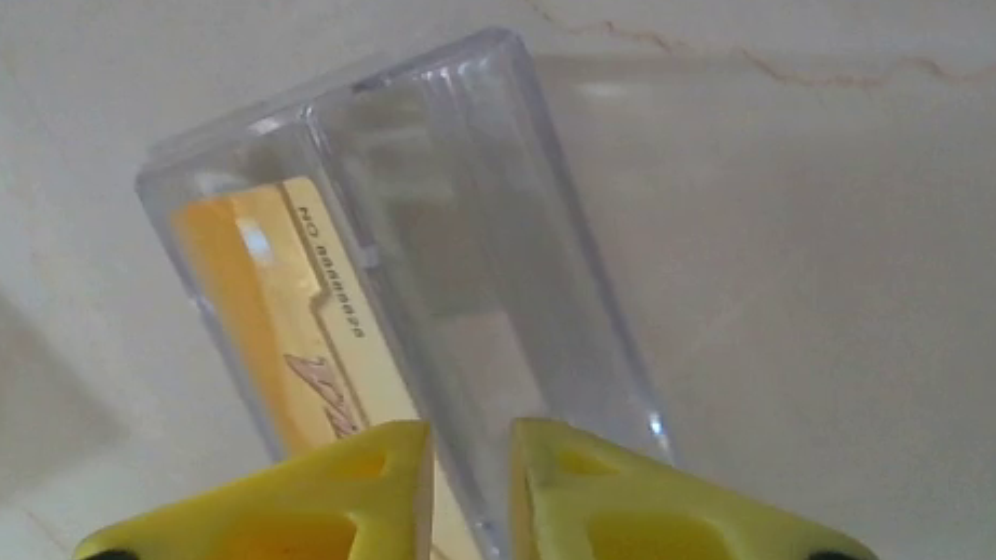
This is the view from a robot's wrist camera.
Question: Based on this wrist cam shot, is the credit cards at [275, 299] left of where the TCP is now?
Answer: Yes

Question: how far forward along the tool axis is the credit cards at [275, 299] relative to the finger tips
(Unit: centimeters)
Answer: 6.3

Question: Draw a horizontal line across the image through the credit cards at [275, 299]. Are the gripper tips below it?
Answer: Yes

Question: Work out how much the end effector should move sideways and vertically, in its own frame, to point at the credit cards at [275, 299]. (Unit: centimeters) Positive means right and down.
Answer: -3.7, 2.5

